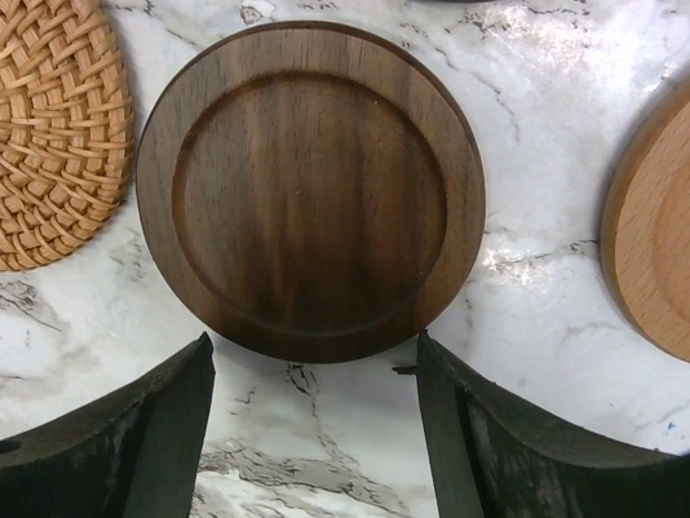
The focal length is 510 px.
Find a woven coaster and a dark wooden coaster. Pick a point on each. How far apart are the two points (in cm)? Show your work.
Woven coaster: pixel (14, 114), depth: about 12.5 cm
Dark wooden coaster: pixel (309, 191), depth: about 12.7 cm
Gap across the image: about 7.6 cm
Depth gap = 12.7 - 12.5 = 0.2 cm
Total distance = sqrt(gap across the image^2 + depth gap^2) = sqrt(7.6^2 + 0.2^2) = 7.6 cm
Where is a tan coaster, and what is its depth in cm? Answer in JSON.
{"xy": [686, 243], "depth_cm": 12.3}
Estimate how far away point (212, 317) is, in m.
0.144
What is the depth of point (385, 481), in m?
0.177
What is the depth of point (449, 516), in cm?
11.0
